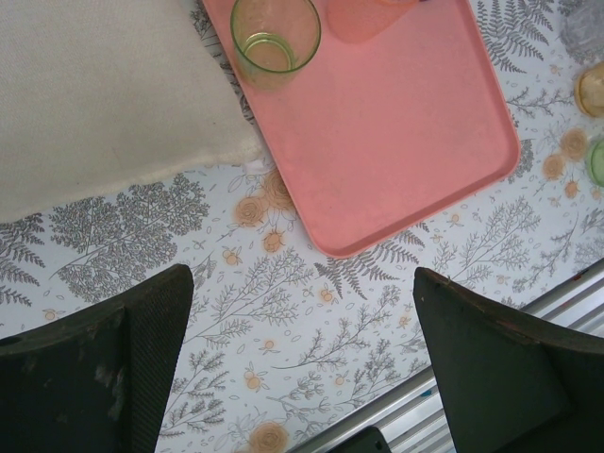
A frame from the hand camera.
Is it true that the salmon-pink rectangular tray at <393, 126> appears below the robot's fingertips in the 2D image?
No

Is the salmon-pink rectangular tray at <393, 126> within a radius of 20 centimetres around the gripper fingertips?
No

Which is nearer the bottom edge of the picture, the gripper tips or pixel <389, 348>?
Pixel <389, 348>

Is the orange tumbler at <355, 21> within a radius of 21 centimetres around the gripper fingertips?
No

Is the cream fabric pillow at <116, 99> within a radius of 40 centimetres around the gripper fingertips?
Yes

